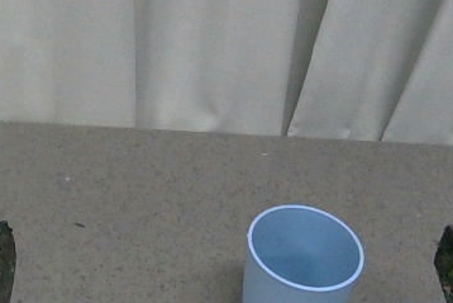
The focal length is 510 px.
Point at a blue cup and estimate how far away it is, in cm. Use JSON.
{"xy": [304, 268], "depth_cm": 39.3}
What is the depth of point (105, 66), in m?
0.607
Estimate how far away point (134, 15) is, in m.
0.570
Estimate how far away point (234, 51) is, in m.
0.592
